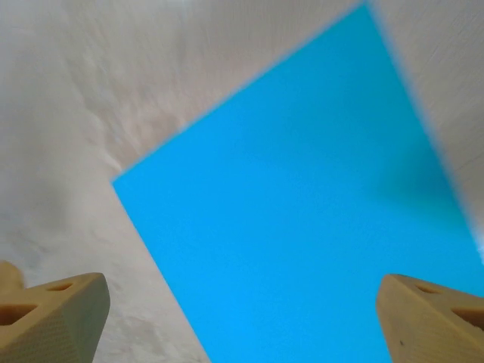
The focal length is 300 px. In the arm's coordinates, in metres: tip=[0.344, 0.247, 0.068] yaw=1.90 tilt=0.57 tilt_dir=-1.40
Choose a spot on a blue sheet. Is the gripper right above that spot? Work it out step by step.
Blue sheet: pixel (306, 190)
Spot straight below the gripper: (309, 213)
Error right in the image ~ -0.003 m
Error up in the image ~ 0.010 m
Image right, in the arm's axes = (cos(yaw), sin(yaw)) = (cos(1.90), sin(1.90)) = (-0.323, 0.946)
Image up, in the arm's axes = (-sin(yaw), cos(yaw)) = (-0.946, -0.323)
Move = error right * image right + error up * image up = -0.003 * (-0.323, 0.946) + 0.010 * (-0.946, -0.323) = (-0.008, -0.006) m
Goal = tip + move = (0.344, 0.247) + (-0.008, -0.006) = (0.336, 0.241) m
Length of the move = sqrt((-0.008)**2 + (-0.006)**2) = 0.010 m
Lined up (within 0.02 m)? 0.010 < 0.02, so yes
